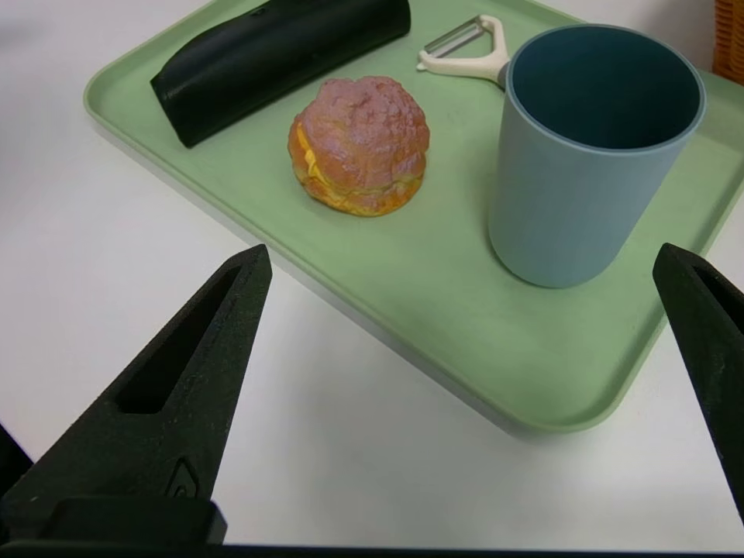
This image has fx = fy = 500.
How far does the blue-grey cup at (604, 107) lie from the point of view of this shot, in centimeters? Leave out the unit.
22.5

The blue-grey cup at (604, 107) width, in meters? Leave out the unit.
0.067

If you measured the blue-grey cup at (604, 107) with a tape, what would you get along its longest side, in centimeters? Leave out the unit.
11.2

